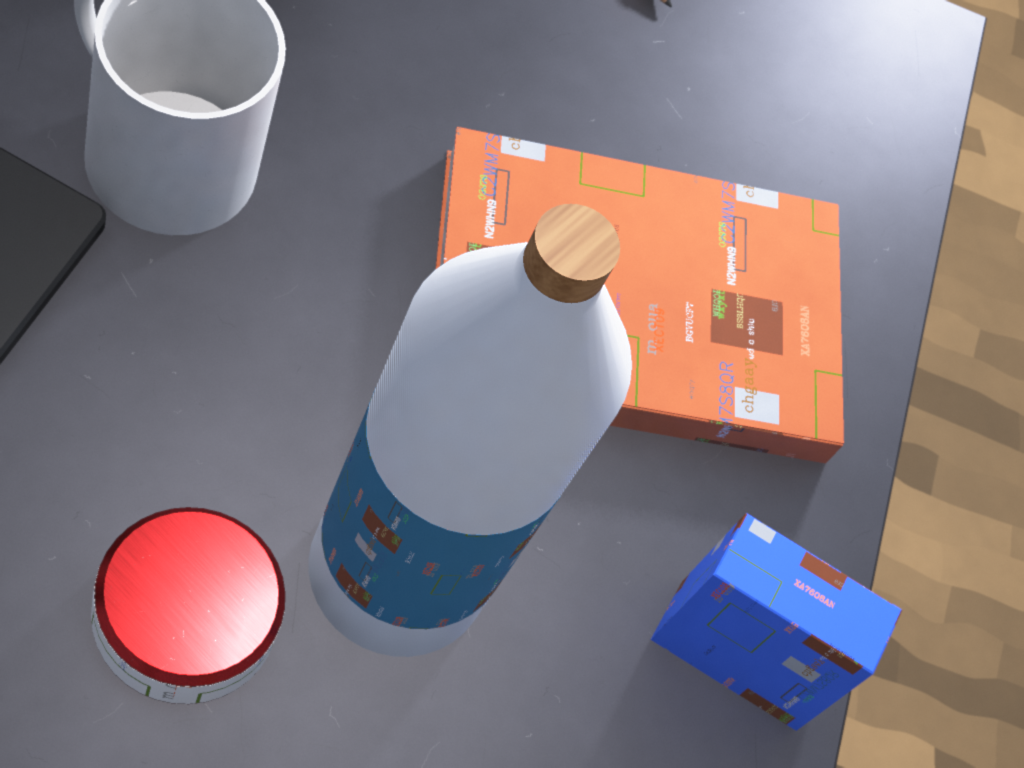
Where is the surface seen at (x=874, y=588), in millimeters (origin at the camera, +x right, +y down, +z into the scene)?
(326, 184, 1654)

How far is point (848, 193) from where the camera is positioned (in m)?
1.063

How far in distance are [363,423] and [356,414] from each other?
166 mm

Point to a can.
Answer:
[187,605]

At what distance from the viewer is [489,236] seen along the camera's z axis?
959mm

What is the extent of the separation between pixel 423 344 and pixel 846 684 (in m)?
0.297

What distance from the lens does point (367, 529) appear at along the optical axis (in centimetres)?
77.3

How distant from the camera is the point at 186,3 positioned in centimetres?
90.9

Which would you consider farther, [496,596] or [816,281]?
[816,281]

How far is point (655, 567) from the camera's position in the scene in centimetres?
92.4

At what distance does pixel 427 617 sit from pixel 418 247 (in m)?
0.233

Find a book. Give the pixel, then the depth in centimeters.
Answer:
(684, 287), 97.5 centimeters

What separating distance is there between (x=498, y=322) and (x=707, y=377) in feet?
1.078

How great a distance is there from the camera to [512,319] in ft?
2.098

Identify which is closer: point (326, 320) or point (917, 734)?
point (326, 320)

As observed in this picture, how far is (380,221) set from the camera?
975mm

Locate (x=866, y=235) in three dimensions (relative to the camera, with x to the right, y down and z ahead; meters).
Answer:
(0.203, -0.085, 1.052)

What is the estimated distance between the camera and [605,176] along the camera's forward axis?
0.995m

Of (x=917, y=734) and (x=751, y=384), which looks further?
(x=917, y=734)
